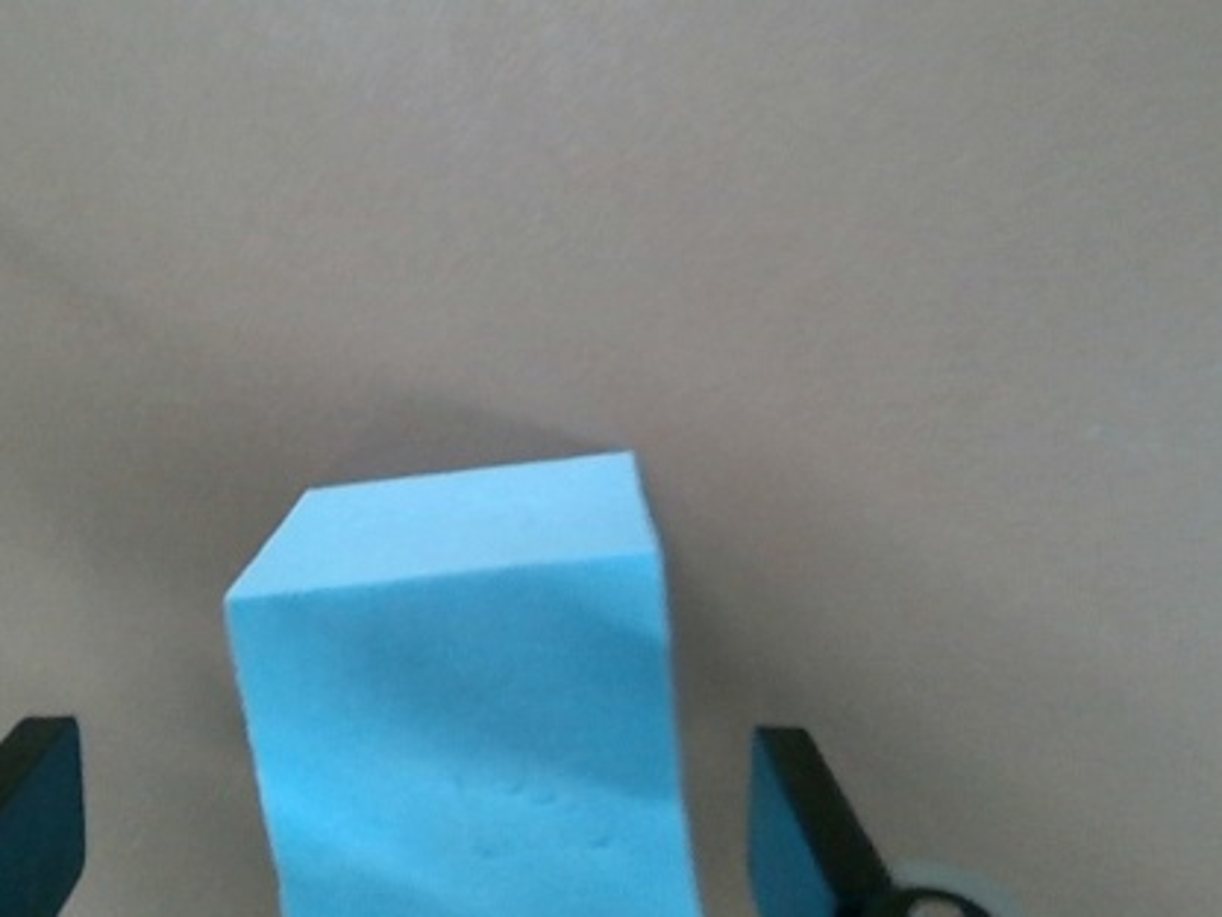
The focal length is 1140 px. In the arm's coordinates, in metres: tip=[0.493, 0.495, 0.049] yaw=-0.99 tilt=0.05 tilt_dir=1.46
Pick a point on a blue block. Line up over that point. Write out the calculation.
Blue block: pixel (471, 718)
Going straight down, the gripper lands at: (426, 747)
Gap right in the image ≈ 0.006 m
Gap up in the image ≈ 0.008 m
Image right, in the arm's axes = (cos(yaw), sin(yaw)) = (cos(-0.99), sin(-0.99)) = (0.549, -0.836)
Image up, in the arm's axes = (-sin(yaw), cos(yaw)) = (0.836, 0.549)
Move = gap right · image right + gap up · image up = 0.006 · (0.549, -0.836) + 0.008 · (0.836, 0.549) = (0.010, -0.001) m
Target = tip + move = (0.493, 0.495) + (0.010, -0.001) = (0.503, 0.494) m
Distance to move = √(0.010² + (-0.001)²) = 0.010 m
Lined up already (within 0.02 m)? 0.010 < 0.02, so yes
